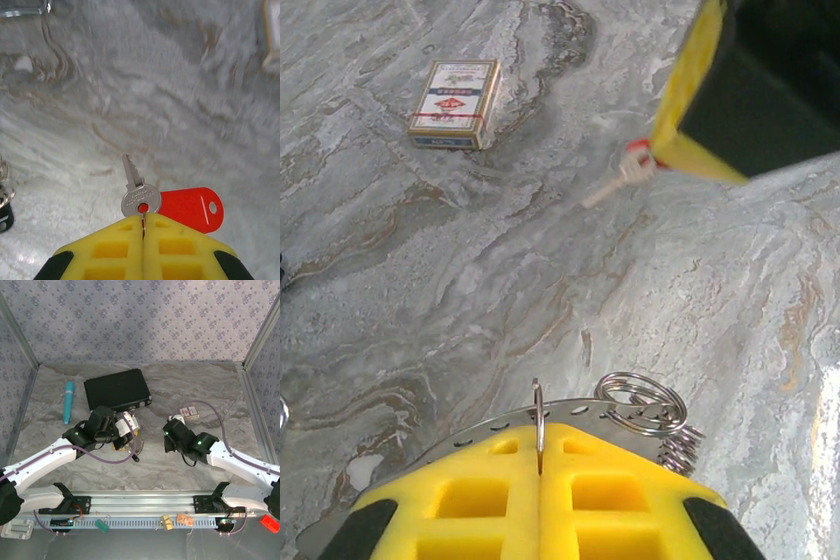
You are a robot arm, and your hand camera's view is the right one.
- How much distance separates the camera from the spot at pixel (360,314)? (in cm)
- Approx. 30.1 centimeters.
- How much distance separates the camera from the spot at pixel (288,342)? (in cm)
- Approx. 29.4 centimeters.
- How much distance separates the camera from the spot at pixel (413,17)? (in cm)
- Approx. 45.7 centimeters.
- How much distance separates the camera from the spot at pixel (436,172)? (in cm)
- Approx. 35.6 centimeters.
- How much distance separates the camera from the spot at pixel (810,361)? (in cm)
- Approx. 27.1 centimeters.
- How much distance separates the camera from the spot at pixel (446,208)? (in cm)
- Approx. 33.9 centimeters.
